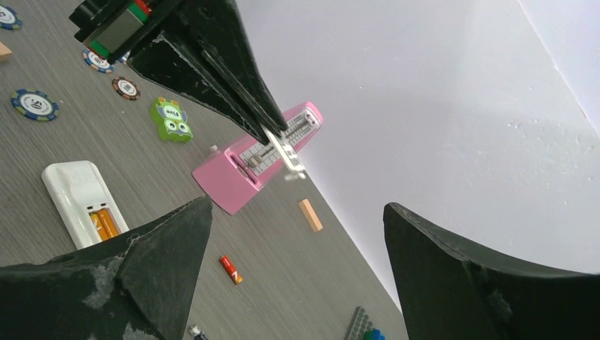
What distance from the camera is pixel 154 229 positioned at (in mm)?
98

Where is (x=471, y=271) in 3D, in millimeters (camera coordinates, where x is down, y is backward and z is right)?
(24, -72, 40)

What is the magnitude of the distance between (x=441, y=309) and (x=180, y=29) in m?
0.148

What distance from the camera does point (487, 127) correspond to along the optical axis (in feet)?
2.271

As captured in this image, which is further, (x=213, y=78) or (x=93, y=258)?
(x=213, y=78)

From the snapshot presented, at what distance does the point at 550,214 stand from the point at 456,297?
821 mm

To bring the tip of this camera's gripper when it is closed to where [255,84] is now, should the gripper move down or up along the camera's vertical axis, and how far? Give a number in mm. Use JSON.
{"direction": "up", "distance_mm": 60}

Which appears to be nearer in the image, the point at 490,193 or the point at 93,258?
the point at 93,258

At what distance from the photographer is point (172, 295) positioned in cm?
10.6

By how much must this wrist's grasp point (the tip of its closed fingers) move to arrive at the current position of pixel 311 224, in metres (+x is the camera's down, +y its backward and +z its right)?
(0.100, -0.527, 0.025)

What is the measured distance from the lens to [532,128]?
0.669 m

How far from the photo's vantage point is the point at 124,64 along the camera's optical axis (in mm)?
467

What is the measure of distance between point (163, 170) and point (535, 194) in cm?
78.3

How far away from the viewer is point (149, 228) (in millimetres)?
100

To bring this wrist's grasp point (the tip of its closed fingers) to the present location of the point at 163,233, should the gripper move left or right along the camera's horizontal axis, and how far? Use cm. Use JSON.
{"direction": "left", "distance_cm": 4.1}

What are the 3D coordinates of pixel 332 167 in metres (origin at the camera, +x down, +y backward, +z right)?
(-0.009, -0.819, 0.081)

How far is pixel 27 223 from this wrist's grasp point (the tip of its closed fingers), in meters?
0.269

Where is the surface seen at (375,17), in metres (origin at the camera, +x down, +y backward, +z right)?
(-0.354, -0.702, 0.170)

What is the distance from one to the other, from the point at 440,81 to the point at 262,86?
65.8 centimetres

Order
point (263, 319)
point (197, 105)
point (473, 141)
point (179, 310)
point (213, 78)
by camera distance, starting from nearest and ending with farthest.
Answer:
point (179, 310) < point (213, 78) < point (263, 319) < point (197, 105) < point (473, 141)

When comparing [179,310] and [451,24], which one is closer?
[179,310]

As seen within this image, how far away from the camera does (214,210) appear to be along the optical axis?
0.464m

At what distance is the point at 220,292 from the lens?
0.394m

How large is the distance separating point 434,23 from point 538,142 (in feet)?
1.153

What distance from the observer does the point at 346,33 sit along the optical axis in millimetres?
729

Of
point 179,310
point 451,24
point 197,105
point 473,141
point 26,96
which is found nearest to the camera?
point 179,310

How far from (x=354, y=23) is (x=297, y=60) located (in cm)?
16.3
